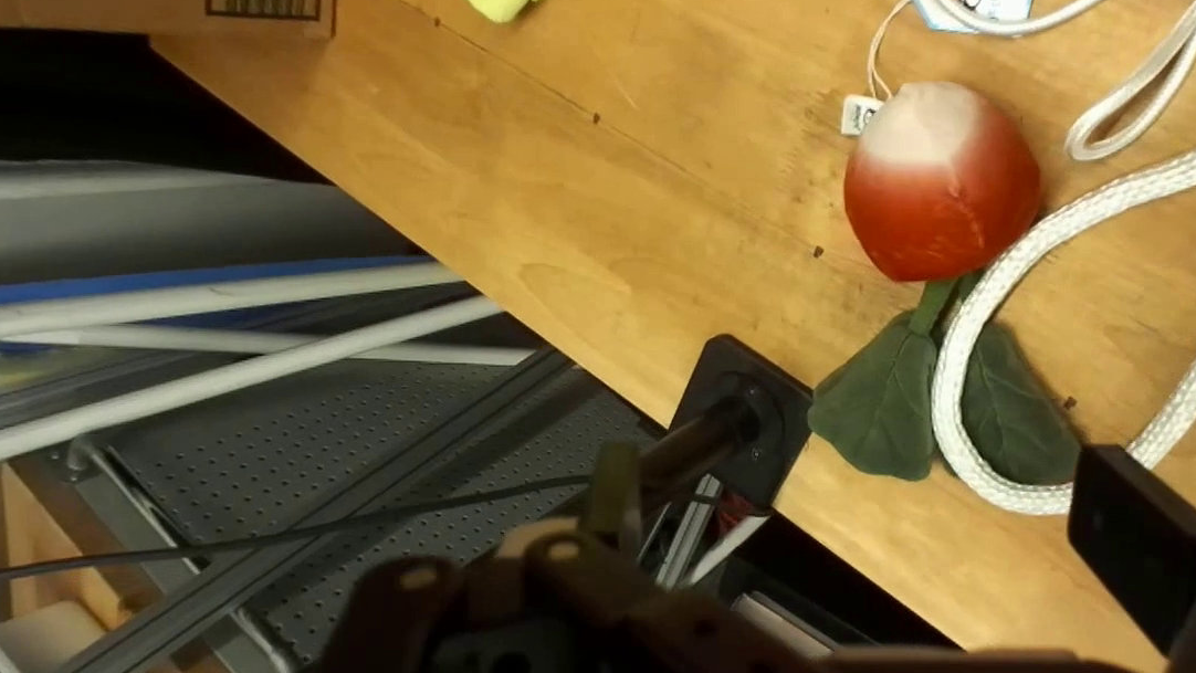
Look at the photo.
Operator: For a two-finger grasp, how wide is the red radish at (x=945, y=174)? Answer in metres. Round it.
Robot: Roughly 0.07 m.
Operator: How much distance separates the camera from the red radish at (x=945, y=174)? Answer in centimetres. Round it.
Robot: Roughly 30 cm.
